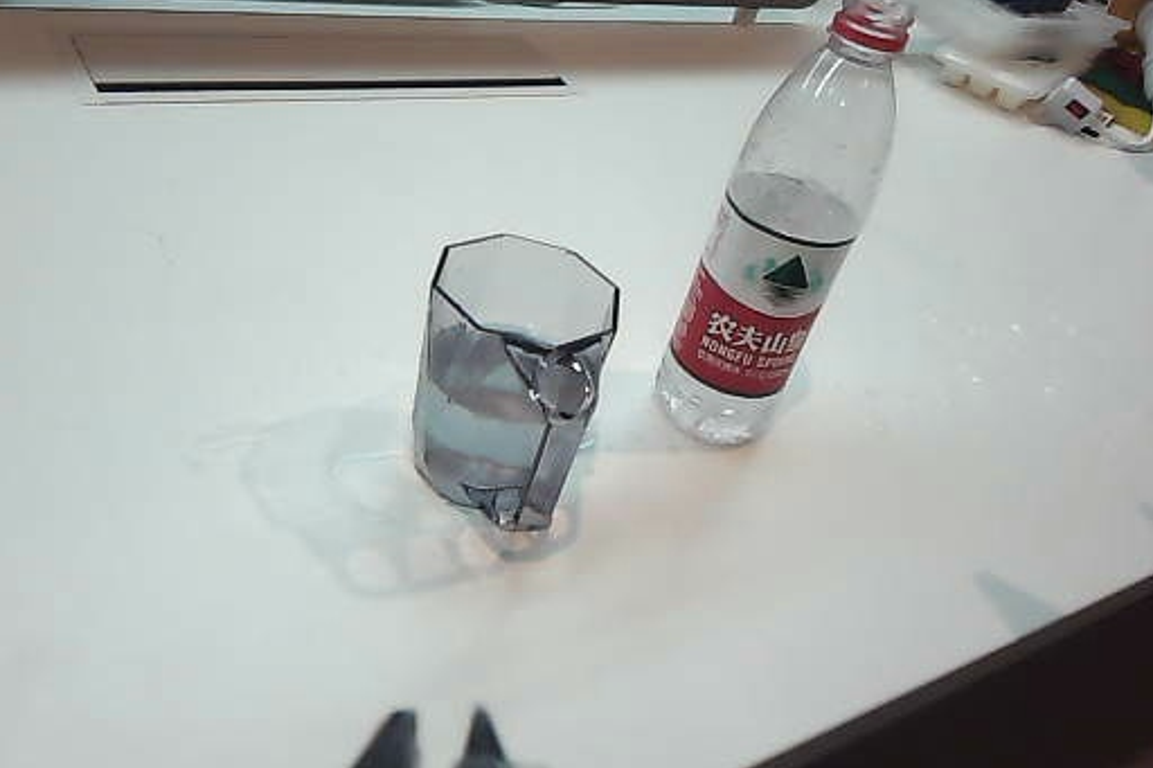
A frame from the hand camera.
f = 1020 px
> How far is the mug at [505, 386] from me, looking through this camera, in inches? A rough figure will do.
~16 inches
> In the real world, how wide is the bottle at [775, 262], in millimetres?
~61 millimetres
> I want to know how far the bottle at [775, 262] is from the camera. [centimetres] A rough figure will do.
~46 centimetres
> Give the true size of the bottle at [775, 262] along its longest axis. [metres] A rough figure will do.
~0.22 metres
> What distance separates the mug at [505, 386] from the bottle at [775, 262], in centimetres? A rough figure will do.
~14 centimetres
